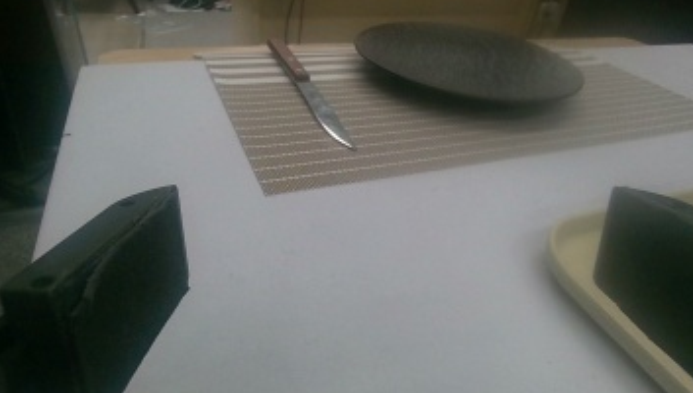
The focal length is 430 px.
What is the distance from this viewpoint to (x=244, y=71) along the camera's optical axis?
0.367 m

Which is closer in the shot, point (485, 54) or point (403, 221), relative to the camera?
point (403, 221)

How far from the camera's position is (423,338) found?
0.168 m

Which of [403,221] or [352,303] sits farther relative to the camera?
[403,221]

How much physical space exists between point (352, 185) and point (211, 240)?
8.6 cm

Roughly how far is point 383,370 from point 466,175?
5.88 inches

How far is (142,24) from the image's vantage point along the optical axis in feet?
8.506

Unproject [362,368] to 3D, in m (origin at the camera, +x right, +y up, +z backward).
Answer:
(0.006, -0.063, -0.155)

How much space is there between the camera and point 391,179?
256mm

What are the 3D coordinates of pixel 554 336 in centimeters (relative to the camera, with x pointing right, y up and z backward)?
(8.5, -5.8, -17.4)

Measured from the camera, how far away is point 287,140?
0.920 ft

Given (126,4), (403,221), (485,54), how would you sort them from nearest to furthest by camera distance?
(403,221) → (485,54) → (126,4)

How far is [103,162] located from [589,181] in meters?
0.302

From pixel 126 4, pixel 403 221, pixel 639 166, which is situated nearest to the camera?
pixel 403 221

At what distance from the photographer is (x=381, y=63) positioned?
0.379m

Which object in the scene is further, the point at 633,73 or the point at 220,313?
the point at 633,73

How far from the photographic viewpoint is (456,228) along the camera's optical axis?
0.738 feet

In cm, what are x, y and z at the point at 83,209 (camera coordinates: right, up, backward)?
(-13.0, -0.6, -21.0)

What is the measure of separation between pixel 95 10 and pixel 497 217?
325.2 cm

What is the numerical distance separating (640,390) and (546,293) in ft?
0.160

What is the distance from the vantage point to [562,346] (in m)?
0.170

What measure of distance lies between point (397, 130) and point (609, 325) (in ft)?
0.601

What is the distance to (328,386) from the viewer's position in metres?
0.149
